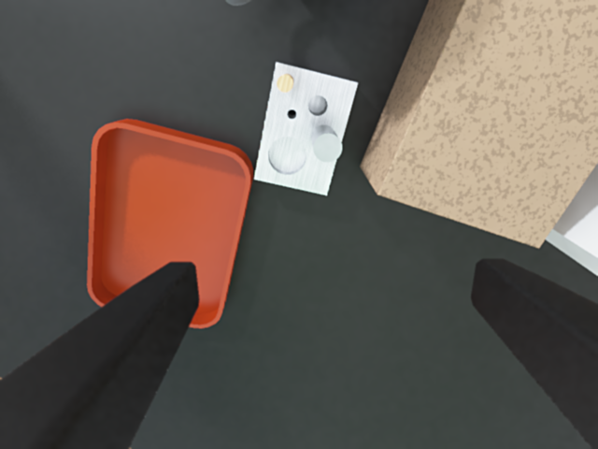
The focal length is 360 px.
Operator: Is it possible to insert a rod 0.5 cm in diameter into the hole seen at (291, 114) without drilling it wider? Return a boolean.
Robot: true
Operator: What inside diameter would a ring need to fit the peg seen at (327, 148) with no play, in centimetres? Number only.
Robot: 2.3
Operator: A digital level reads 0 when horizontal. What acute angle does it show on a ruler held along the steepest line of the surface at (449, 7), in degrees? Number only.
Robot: 90
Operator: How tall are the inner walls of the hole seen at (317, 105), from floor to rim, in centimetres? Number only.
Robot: 2.4
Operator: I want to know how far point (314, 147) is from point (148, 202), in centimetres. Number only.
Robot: 20.1
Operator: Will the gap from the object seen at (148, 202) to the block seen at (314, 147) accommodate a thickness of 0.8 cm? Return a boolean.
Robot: false
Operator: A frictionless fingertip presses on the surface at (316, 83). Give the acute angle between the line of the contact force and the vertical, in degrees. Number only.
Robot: 0
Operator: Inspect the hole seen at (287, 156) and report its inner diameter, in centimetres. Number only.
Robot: 3.6
